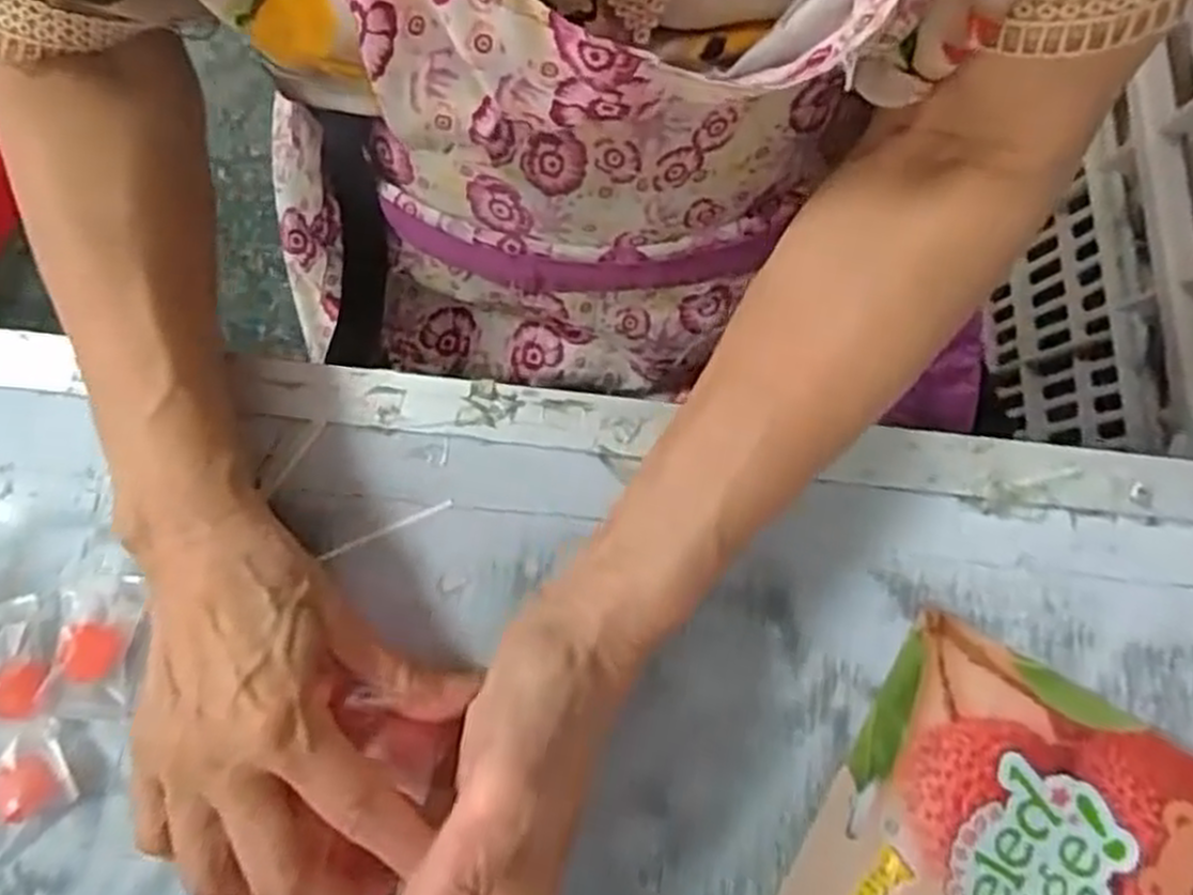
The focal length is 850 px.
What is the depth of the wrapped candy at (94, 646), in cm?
32.9
